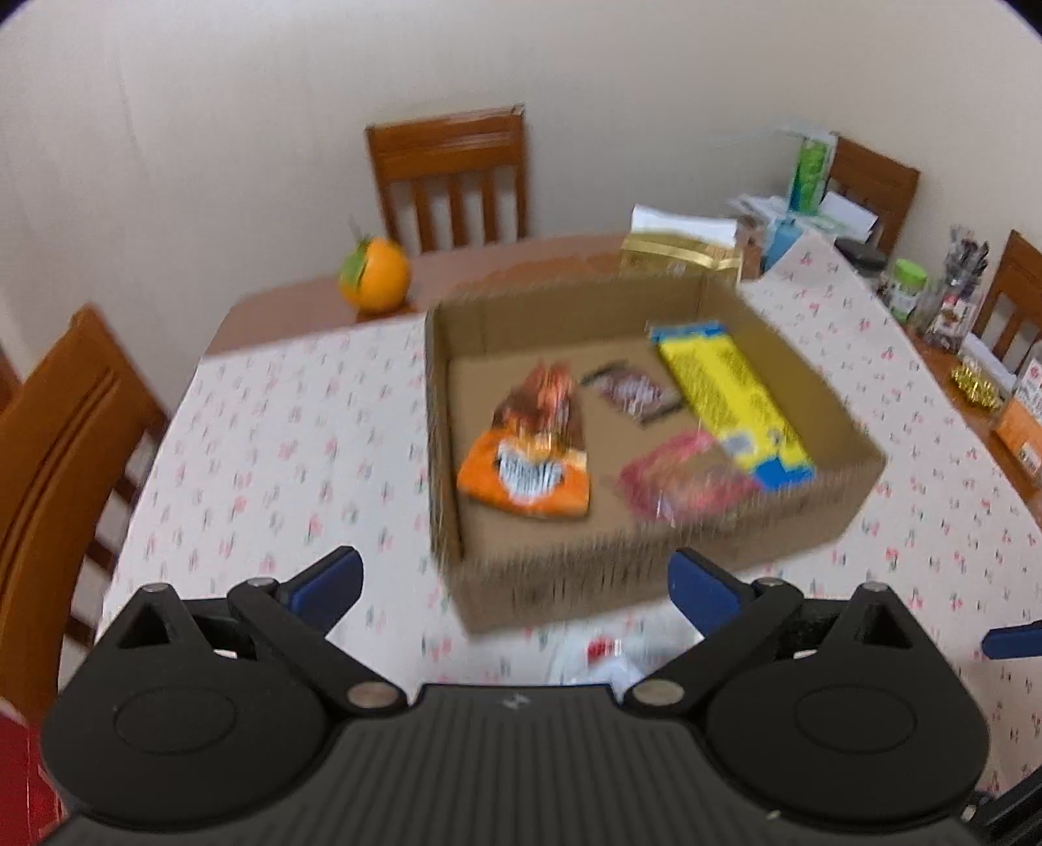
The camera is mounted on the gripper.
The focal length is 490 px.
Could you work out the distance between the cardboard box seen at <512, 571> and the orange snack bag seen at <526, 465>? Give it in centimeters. 9.9 cm
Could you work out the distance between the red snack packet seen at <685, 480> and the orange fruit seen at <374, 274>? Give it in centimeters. 36.5 cm
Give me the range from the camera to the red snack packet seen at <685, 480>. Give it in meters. 0.265 m
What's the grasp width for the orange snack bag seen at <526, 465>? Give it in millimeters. 68 mm
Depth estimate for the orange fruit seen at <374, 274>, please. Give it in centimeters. 46.1 cm
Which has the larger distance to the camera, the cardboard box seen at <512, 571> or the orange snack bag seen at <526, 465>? the orange snack bag
